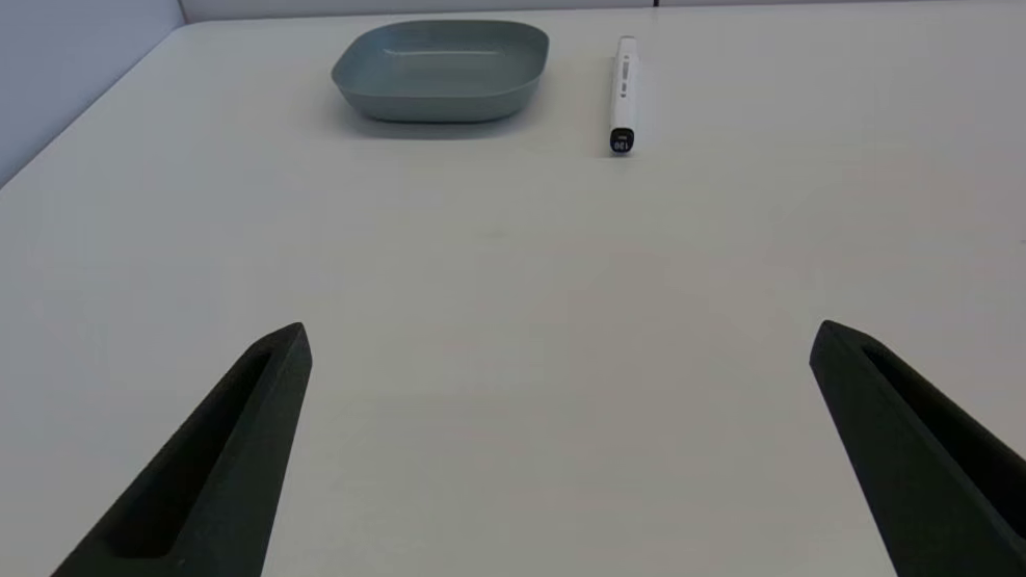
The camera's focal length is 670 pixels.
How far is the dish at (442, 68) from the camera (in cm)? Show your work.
True span ≈ 13.6 cm
Edge pixels: (332, 71), (543, 71)
Span in the image = 543 - 332 = 211 px
Depth = focal length × true span / span in the image = 670 × 13.6 / 211 = 43.2 cm
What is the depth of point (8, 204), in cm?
36.6
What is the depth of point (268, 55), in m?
0.521
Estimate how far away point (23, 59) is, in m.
0.402
